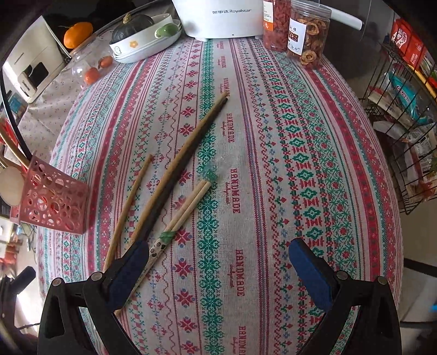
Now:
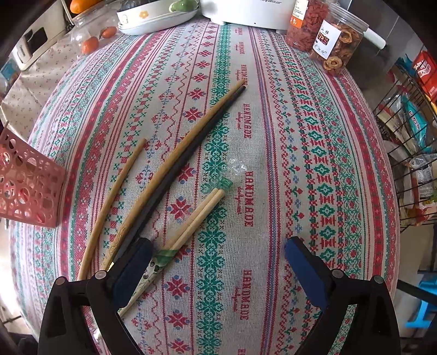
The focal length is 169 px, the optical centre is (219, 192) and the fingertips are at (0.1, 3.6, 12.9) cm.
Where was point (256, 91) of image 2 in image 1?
[237, 100]
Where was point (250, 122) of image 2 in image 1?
[233, 128]
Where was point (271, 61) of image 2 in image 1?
[250, 69]
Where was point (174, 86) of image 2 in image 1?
[170, 107]
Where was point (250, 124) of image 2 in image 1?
[232, 130]
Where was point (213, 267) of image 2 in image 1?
[210, 249]
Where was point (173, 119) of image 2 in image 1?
[171, 136]
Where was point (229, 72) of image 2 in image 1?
[213, 87]
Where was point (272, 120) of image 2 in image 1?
[252, 122]
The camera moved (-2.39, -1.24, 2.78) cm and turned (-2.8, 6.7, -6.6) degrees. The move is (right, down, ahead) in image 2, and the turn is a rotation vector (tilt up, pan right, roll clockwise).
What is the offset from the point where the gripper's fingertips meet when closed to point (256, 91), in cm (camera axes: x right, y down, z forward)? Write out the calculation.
In image 1: (237, 100)
Lens distortion: too large to triangulate
Depth: about 14.6 cm
Right of the camera: about 3.8 cm
Down from the camera: about -10.1 cm
From the fingertips = (right, down, depth) - fingertips = (3.8, -10.1, 14.6) - (0.1, 3.6, 12.9) = (3.7, -13.7, 1.7) cm
Between the fingers? no
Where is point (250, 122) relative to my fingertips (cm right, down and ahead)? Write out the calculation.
In image 1: (233, 128)
Lens distortion: small
Without the rotation = (233, 128) rotated by (2.8, -6.7, 6.6) degrees = (221, 120)
Shift in x = 221 - 250 = -29 px
Pixels from centre = 221 - 219 = 2 px
Depth = (focal length * move right - pixels from centre * move ahead) / shift = (169 * (-2.39) - 2 * 2.78) / (-29) = (-403.91 - 5.56) / (-29) = -409.47 / (-29) = 14.1 cm
Right of the camera: about 2.8 cm
Down from the camera: about -6.3 cm
From the fingertips = (right, down, depth) - fingertips = (2.8, -6.3, 14.1) - (0.1, 3.6, 12.9) = (2.7, -9.9, 1.2) cm
Between the fingers? no
